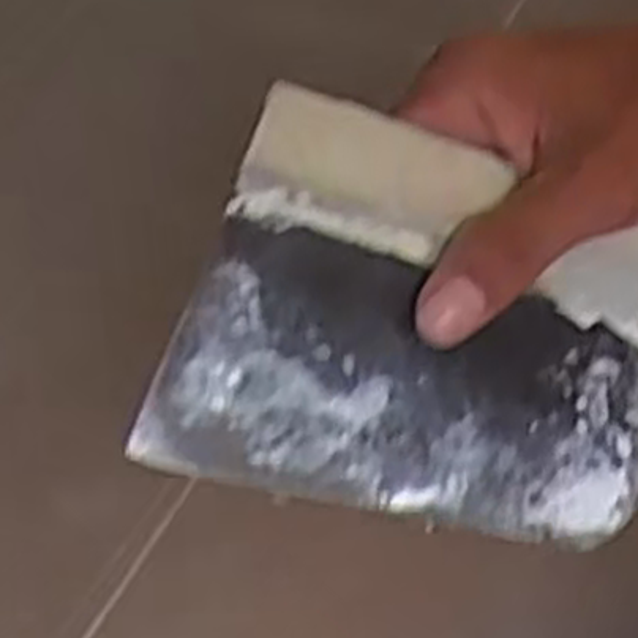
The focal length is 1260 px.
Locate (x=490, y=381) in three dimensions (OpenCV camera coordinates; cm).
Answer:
(4.6, 1.7, 33.6)

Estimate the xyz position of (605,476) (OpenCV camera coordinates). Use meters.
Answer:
(0.080, 0.043, 0.344)

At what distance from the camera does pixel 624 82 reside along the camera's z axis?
332mm

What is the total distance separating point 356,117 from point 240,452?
0.090 metres

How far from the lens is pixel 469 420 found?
0.333m

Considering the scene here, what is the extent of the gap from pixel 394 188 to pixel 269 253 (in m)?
0.042

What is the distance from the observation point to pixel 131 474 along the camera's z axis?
0.624m

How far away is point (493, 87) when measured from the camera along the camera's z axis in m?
0.329

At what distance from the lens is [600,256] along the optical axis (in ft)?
1.124

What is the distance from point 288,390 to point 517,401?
6.4 centimetres

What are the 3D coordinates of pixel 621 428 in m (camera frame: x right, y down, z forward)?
(0.085, 0.031, 0.348)

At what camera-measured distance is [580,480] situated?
0.341 m

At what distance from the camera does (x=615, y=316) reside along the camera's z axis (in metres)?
0.349

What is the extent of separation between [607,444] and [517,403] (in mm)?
30

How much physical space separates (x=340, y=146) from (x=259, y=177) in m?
0.025

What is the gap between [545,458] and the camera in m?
0.340

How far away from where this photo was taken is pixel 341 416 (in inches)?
12.65
